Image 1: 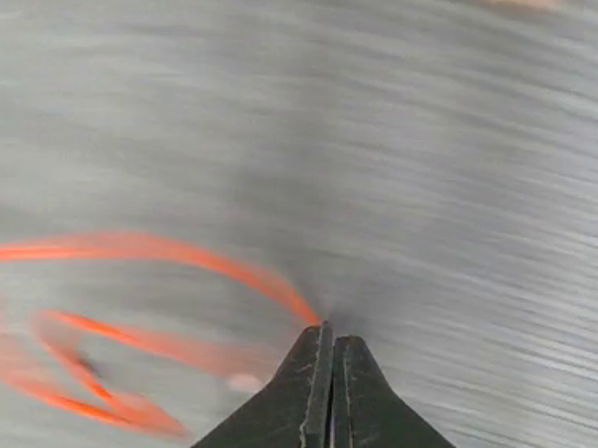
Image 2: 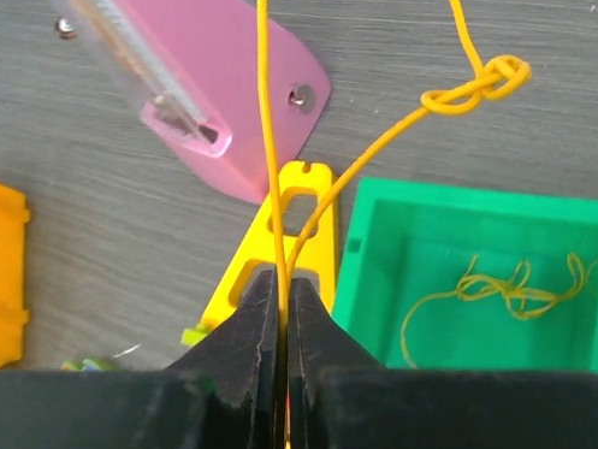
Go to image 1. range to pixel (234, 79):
149 mm.
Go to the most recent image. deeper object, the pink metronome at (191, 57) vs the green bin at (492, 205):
The pink metronome.
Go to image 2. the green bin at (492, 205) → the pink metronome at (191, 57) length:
168 mm.
